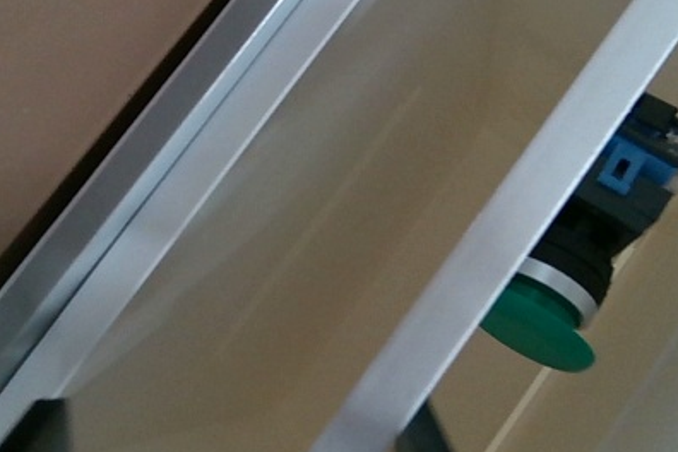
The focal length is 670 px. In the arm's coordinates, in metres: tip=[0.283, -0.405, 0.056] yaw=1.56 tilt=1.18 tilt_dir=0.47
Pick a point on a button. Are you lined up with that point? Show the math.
Button: pixel (579, 266)
Spot straight below the gripper: (133, 324)
Error right in the picture ~ 0.101 m
Error up in the picture ~ -0.015 m, ignoring height (the point only appears above the landing spot because of the viewpoint)
Picture right, in the arm's axes = (cos(yaw), sin(yaw)) = (cos(1.56), sin(1.56)) = (0.011, 1.000)
Picture up, in the arm's axes = (-sin(yaw), cos(yaw)) = (-1.000, 0.011)
Move = error right * picture right + error up * picture up = 0.101 * (0.011, 1.000) + (-0.015) * (-1.000, 0.011) = (0.016, 0.101) m
Goal = tip + move = (0.283, -0.405) + (0.016, 0.101) = (0.299, -0.304) m
Distance to move = sqrt(0.016**2 + 0.101**2) = 0.102 m
Lined up (within 0.02 m)? 0.102 >= 0.02, so no
